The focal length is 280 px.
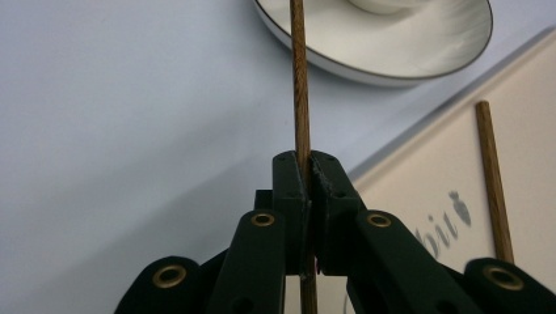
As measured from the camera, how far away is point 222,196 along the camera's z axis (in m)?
0.15

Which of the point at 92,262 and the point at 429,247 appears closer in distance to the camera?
the point at 92,262

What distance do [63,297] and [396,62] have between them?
234 mm

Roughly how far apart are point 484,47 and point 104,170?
0.795 ft

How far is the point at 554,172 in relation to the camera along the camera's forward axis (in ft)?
0.61

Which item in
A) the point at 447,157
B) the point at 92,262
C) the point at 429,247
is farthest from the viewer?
the point at 447,157

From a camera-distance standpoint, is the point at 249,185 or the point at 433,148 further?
the point at 433,148

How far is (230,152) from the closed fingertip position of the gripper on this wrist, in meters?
0.06

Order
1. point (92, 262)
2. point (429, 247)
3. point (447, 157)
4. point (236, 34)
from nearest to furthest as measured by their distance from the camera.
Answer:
1. point (92, 262)
2. point (429, 247)
3. point (447, 157)
4. point (236, 34)

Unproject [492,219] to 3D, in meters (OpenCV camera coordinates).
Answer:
(0.126, 0.037, 0.164)

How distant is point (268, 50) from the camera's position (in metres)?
0.20

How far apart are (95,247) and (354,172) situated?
13.9 cm

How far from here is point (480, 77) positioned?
21.8cm

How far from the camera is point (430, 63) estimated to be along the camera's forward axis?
0.20 metres

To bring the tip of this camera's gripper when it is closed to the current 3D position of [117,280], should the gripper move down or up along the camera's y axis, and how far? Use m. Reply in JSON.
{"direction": "down", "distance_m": 0.049}

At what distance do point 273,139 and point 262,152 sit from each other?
0.036ft

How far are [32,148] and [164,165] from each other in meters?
0.07

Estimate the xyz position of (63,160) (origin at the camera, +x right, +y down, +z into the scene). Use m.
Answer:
(-0.111, 0.002, 0.147)

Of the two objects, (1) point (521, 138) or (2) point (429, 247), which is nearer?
(2) point (429, 247)

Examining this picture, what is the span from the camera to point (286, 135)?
171 millimetres

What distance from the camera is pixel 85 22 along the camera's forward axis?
0.616ft

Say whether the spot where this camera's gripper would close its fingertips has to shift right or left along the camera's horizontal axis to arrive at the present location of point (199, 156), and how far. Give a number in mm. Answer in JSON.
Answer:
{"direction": "left", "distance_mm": 53}

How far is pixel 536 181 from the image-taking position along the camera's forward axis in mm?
180

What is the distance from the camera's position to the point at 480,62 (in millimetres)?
227

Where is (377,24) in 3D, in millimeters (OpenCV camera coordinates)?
(78, -103, 219)

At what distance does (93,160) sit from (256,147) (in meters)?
0.09

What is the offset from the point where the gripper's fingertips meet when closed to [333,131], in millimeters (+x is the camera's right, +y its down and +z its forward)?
(25, -22, 65)
